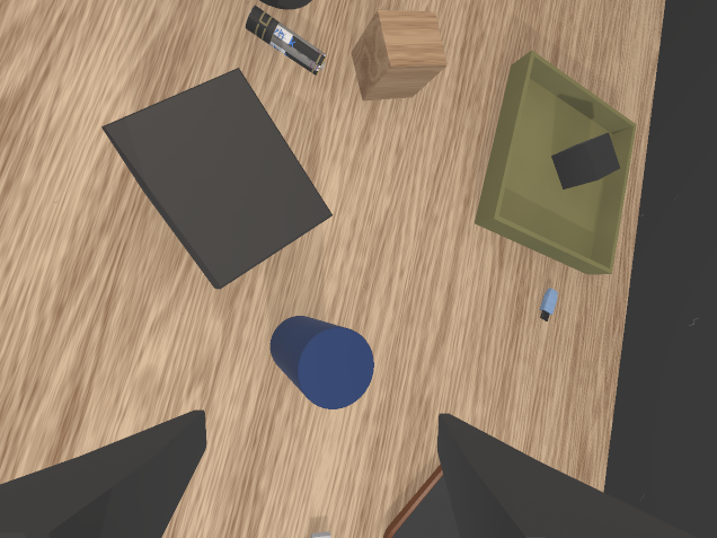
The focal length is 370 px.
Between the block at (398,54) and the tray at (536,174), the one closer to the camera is the block.
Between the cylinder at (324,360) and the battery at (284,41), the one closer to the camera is the cylinder.
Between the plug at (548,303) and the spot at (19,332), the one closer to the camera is the spot at (19,332).
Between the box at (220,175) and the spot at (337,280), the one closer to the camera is the box at (220,175).
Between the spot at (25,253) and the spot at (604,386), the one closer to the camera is the spot at (25,253).
